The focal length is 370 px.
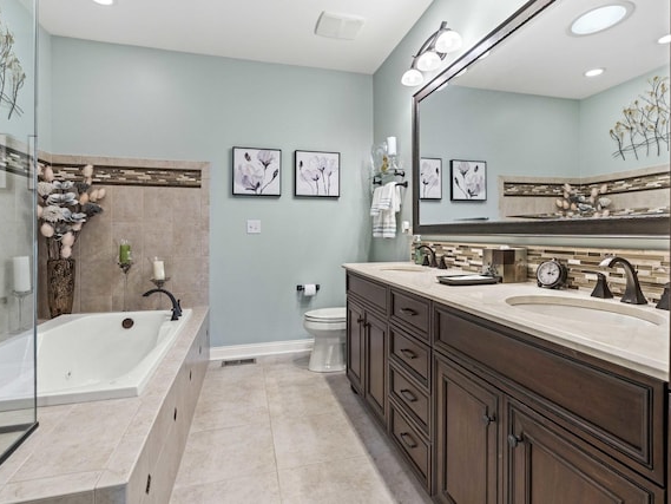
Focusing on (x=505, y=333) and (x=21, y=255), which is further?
(x=21, y=255)

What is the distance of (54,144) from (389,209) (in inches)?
103

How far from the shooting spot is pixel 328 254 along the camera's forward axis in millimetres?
3445

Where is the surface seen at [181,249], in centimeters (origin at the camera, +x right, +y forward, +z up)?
(-128, 312, 2)

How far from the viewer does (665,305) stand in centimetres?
103

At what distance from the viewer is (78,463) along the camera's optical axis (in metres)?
1.06

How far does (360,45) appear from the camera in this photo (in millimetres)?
2950

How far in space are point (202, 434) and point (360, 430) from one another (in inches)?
33.6

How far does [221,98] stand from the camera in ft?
10.4

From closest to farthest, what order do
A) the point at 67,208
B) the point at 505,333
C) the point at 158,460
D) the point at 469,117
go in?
the point at 505,333 → the point at 158,460 → the point at 469,117 → the point at 67,208

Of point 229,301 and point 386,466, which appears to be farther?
point 229,301

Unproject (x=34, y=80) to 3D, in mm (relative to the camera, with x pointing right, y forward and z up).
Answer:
(-1127, 1427, 642)

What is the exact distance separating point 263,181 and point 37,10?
1.90 meters

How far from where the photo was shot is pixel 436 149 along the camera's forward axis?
7.69 ft

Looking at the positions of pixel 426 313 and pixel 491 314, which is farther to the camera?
pixel 426 313

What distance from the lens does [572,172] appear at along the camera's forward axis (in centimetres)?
141

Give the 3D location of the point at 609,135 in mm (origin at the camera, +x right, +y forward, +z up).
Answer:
(946, 1256, 403)

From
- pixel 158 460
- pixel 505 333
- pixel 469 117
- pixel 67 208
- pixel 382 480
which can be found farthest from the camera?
pixel 67 208

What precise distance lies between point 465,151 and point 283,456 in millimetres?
1848

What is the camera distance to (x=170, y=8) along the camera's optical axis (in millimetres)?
2532

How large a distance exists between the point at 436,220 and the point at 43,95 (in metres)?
2.97

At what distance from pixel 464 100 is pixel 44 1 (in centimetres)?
277

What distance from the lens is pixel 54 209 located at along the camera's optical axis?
107 inches
